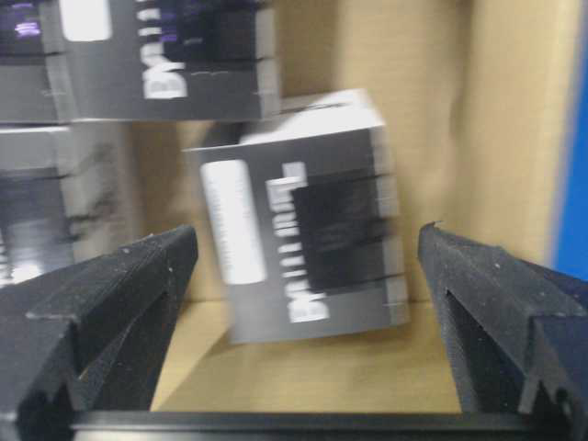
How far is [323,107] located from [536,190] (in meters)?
0.063

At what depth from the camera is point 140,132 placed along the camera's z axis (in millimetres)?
196

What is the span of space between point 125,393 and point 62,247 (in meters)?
0.055

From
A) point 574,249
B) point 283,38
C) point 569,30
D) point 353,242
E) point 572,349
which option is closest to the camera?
point 572,349

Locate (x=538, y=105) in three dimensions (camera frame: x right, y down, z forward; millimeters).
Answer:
(55, -27, 132)

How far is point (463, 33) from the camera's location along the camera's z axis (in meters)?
0.183

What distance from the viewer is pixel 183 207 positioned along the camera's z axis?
0.206 meters

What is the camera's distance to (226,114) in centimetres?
14.1

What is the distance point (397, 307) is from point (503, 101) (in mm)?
61

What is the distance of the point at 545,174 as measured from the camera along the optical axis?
13.0 centimetres

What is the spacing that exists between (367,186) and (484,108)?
48 millimetres

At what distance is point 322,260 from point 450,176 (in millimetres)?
67

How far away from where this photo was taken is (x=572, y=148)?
19.7cm

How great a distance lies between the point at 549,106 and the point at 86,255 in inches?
4.65

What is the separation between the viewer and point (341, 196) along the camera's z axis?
0.150 metres

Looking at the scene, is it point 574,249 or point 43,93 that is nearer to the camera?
point 43,93

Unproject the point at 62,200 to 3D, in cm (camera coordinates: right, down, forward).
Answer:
(-5.7, -0.7, 15.1)

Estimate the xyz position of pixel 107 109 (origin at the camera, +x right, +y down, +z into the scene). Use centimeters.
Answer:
(-4.3, -2.8, 14.1)

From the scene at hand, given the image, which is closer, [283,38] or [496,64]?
[496,64]

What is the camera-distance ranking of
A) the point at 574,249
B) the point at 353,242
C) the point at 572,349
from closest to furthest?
the point at 572,349, the point at 353,242, the point at 574,249

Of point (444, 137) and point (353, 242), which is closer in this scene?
point (353, 242)

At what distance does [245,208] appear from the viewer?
0.152 m

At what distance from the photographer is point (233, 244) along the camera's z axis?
0.512 feet
